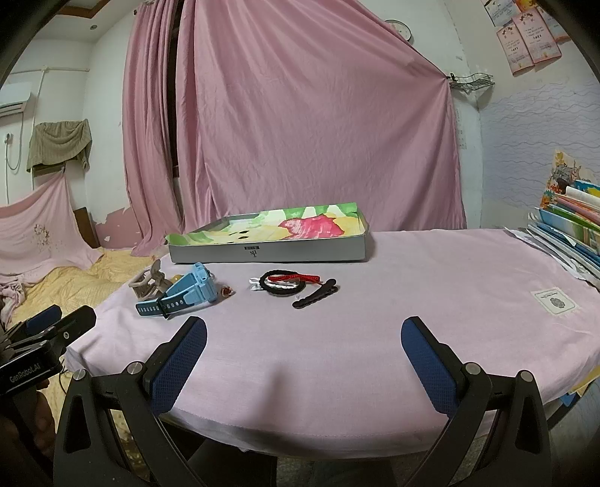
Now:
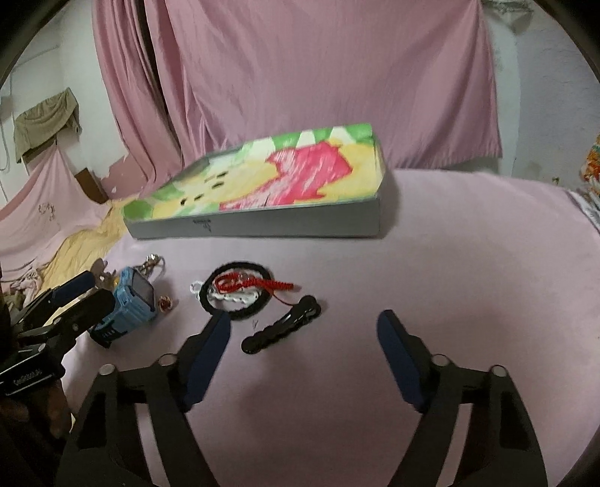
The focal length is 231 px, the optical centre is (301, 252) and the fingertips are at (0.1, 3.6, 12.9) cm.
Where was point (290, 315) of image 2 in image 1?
[321, 290]
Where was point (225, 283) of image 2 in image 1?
[275, 278]
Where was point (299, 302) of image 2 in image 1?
[325, 283]
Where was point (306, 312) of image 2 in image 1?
[330, 288]
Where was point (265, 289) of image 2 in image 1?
[302, 280]
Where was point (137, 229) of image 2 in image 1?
[181, 253]
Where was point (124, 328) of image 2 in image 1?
[192, 301]
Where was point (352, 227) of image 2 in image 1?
[348, 254]
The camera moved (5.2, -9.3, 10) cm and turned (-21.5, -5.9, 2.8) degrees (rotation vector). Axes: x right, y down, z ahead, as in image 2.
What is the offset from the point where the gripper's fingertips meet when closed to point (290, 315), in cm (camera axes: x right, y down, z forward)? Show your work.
Same point in image 1: (321, 290)
Lens distortion: small
Corrected for the turn = (321, 290) rotated by (21.5, 5.9, -2.8) degrees = (346, 200)
Shift in y = 200 - 315 = -115 px
Pixels from centre = 200 - 252 = -52 px
Depth = (focal length * move down - pixels from centre * move ahead) / shift = (231 * (-9.3) - (-52) * 10) / (-115) = (-2148.3 - (-520)) / (-115) = -1628.3 / (-115) = 14.2 cm
Right of the camera = (x - centre x) * depth / focal length = (290 - 301) * 14.2 / 231 = -0.7 cm
Down from the camera = (y - centre y) * depth / focal length = (315 - 252) * 14.2 / 231 = 3.9 cm
From the fingertips = (right, down, depth) - fingertips = (-0.7, 3.9, 14.2) - (0.1, 3.6, 12.9) = (-0.8, 0.3, 1.3) cm
Is that point where the fingertips would close? maybe
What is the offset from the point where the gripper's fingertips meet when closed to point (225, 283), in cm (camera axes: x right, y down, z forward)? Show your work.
Same point in image 1: (275, 278)
Lens distortion: small
Corrected for the turn = (275, 278) rotated by (21.5, 5.9, -2.8) degrees = (298, 191)
Shift in y = 191 - 283 = -92 px
Pixels from centre = 191 - 252 = -61 px
Depth = (focal length * move down - pixels from centre * move ahead) / shift = (231 * (-9.3) - (-61) * 10) / (-92) = (-2148.3 - (-610)) / (-92) = -1538.3 / (-92) = 16.7 cm
Right of the camera: about -5.7 cm
Down from the camera: about 2.3 cm
From the fingertips = (right, down, depth) - fingertips = (-5.7, 2.3, 16.7) - (0.1, 3.6, 12.9) = (-5.8, -1.3, 3.8) cm
Is that point where the fingertips would close? no
